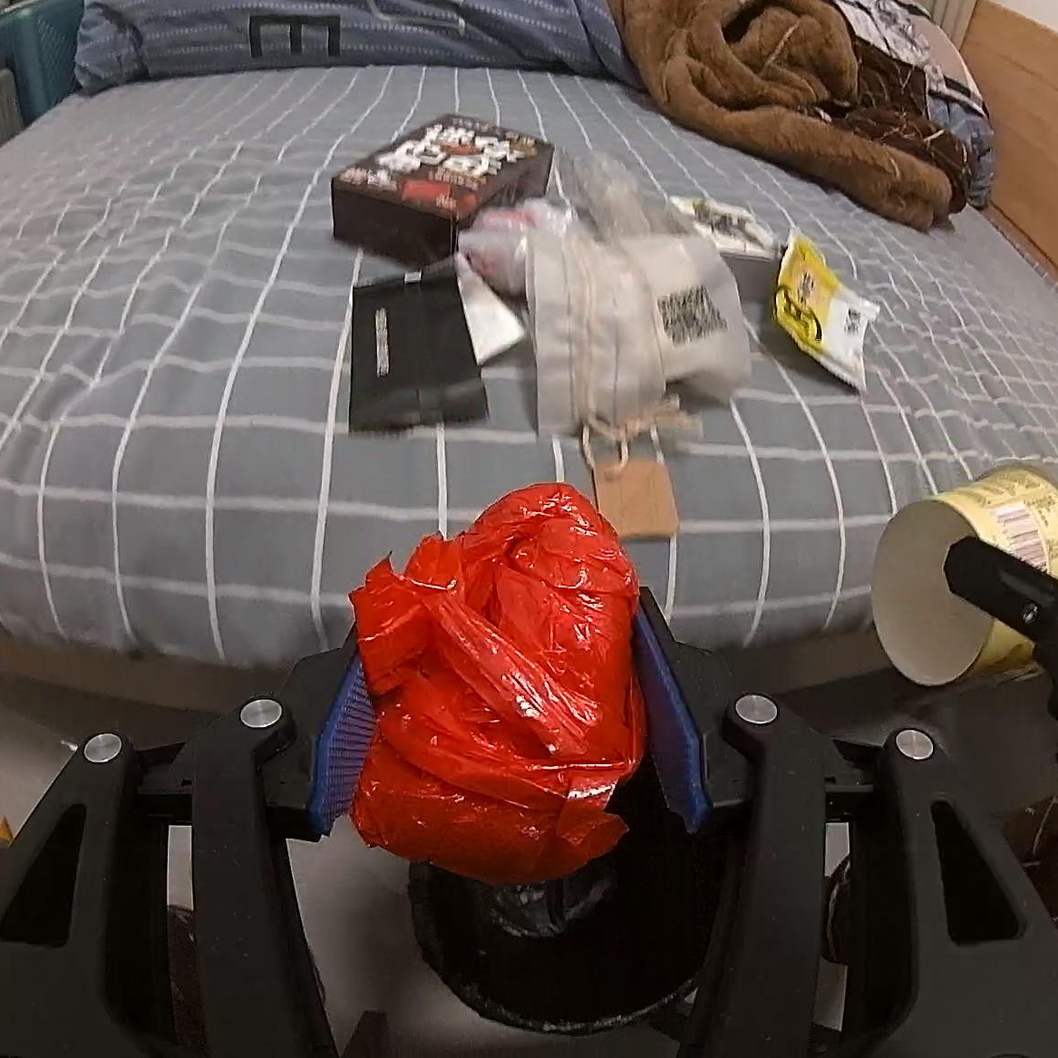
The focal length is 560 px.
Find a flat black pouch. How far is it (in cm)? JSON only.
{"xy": [412, 352], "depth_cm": 26.1}
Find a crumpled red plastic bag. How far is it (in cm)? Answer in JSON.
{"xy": [500, 684], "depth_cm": 9.1}
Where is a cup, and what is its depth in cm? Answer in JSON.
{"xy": [922, 602], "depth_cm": 13.8}
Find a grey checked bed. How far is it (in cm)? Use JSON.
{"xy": [57, 352], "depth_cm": 23.9}
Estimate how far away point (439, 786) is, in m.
0.088
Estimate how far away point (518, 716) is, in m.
0.089
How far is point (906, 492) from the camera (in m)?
0.261
